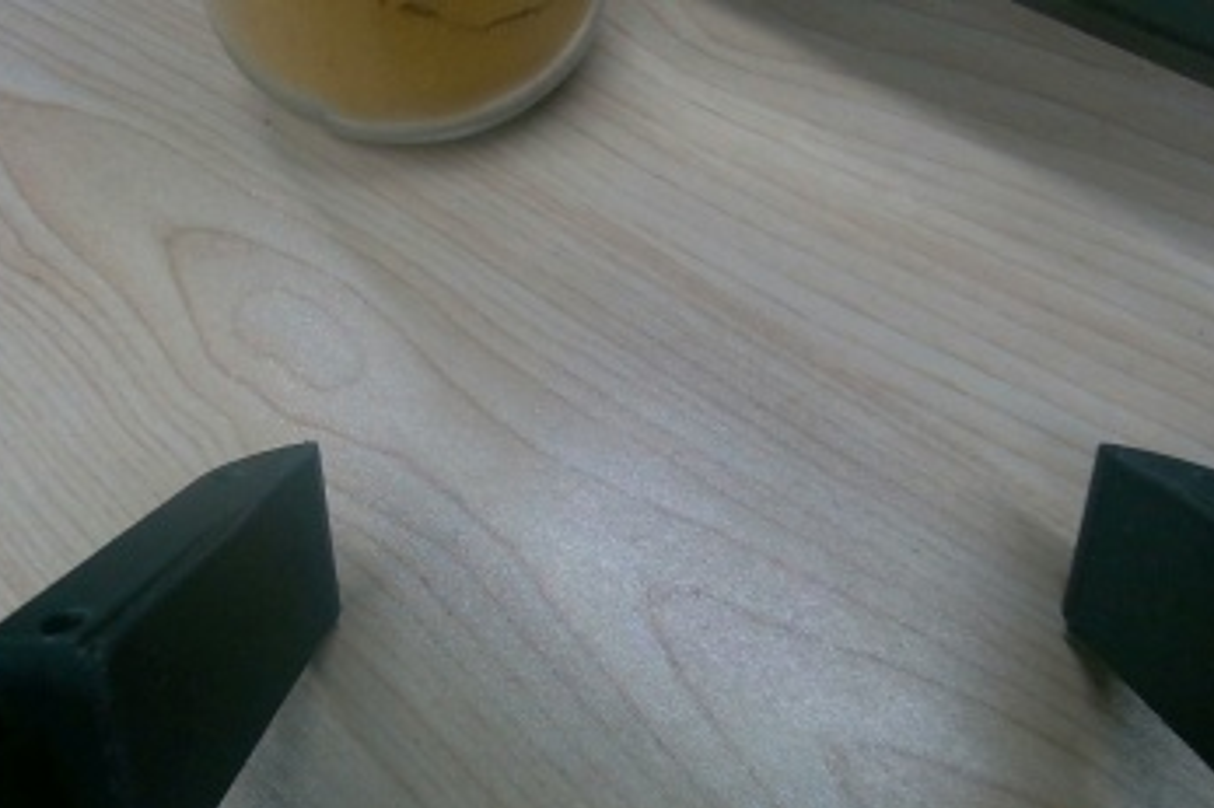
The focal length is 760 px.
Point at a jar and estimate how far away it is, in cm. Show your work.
Pixel: (407, 71)
Edge pixels: (243, 71), (568, 71)
Size in pixels = 568 - 243 = 325 px
Real size ≈ 4.9 cm
Depth = focal length · real size / size in pixels = 760 · 4.9 / 325 = 11.5 cm
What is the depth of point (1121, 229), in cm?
11.8
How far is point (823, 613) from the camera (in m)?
0.09
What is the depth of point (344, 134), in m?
0.13
